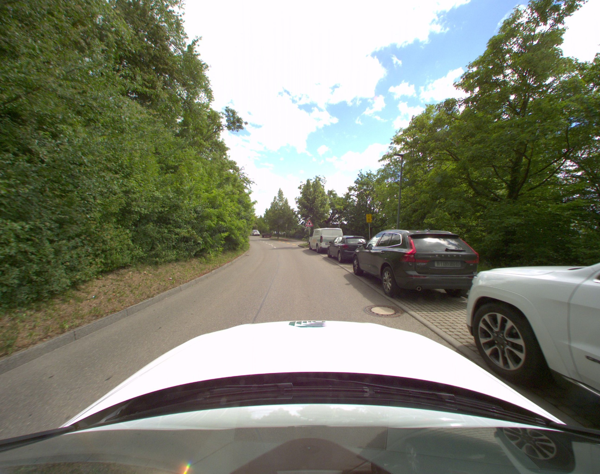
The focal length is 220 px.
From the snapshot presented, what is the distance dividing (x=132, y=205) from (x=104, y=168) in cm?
189

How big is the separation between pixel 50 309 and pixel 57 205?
177 centimetres

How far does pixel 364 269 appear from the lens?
7375 millimetres

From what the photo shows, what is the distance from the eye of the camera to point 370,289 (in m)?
6.21

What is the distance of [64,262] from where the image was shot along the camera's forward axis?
395 cm

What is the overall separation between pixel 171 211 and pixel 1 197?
421cm

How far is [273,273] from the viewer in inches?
358

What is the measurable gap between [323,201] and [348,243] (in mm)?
13745

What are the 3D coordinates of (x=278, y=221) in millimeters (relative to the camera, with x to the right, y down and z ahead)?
(-4938, -2624, 42553)

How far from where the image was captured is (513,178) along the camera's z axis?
36.5 ft

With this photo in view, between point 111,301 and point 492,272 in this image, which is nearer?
point 492,272

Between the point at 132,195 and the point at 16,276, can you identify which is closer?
the point at 16,276

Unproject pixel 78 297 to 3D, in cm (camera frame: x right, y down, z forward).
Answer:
(-415, 112, 413)

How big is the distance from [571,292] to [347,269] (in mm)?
7854

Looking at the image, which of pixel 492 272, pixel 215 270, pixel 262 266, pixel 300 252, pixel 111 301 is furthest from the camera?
pixel 300 252

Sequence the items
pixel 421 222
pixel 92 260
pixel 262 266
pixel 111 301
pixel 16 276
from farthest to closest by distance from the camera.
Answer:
pixel 421 222
pixel 262 266
pixel 92 260
pixel 111 301
pixel 16 276

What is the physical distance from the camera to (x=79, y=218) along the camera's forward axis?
14.3 feet

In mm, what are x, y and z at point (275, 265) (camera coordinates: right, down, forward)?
(-1501, 1524, 11764)

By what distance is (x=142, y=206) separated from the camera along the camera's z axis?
646 cm

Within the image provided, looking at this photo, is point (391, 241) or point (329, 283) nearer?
point (391, 241)

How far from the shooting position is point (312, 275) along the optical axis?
28.3 feet

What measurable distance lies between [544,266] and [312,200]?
2341 centimetres

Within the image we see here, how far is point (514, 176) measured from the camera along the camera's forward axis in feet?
32.7
